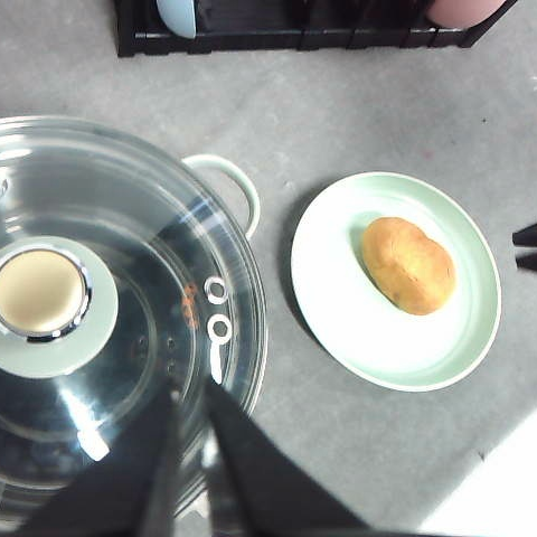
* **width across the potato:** 6.2 cm
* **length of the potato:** 9.2 cm
